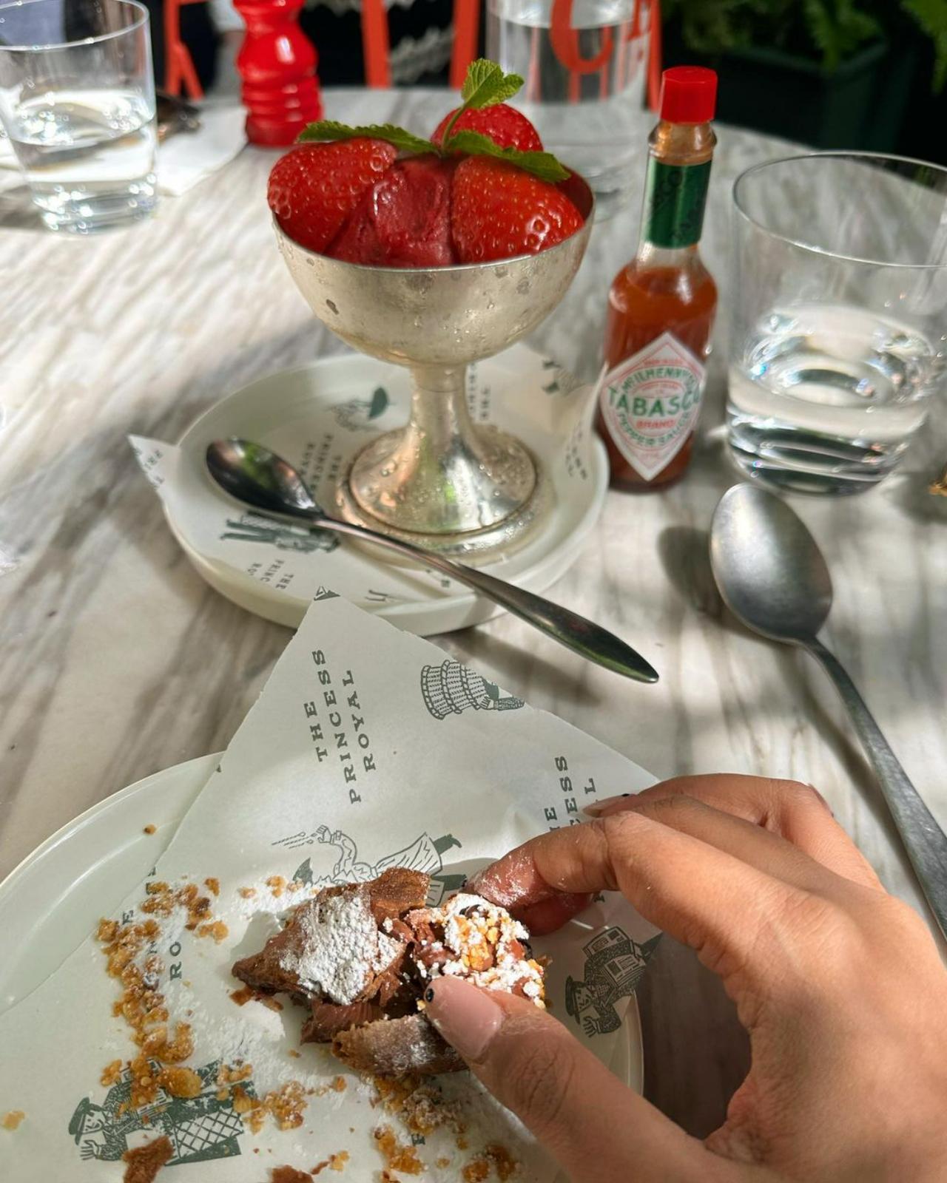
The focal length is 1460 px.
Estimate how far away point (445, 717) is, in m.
0.384
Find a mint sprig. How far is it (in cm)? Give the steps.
Pixel: (453, 141)
Endpoints: (307, 127), (567, 169)
Apparent size = √((567 − 307)² + (169 − 127)²) = 263 px
Actual size ≈ 7.5 cm
Depth = focal length × actual size / apparent size = 1460 × 7.5 / 263 = 41.6 cm
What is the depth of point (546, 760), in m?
0.377
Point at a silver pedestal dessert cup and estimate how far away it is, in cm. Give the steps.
Pixel: (436, 348)
Endpoints: (443, 270), (447, 550)
Apparent size = √((447 − 443)² + (550 − 270)²) = 280 px
Actual size ≈ 8.7 cm
Depth = focal length × actual size / apparent size = 1460 × 8.7 / 280 = 45.4 cm
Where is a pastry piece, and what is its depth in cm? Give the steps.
Pixel: (390, 968)
Endpoints: (236, 975), (530, 954)
Apparent size = √((530 − 236)² + (975 − 954)²) = 295 px
Actual size ≈ 7.0 cm
Depth = focal length × actual size / apparent size = 1460 × 7.0 / 295 = 34.6 cm
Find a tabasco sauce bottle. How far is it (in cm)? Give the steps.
Pixel: (662, 297)
Endpoints: (641, 489), (690, 66)
Apparent size = √((690 − 641)² + (489 − 66)²) = 426 px
Actual size ≈ 13.1 cm
Depth = focal length × actual size / apparent size = 1460 × 13.1 / 426 = 44.9 cm
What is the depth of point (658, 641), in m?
0.438
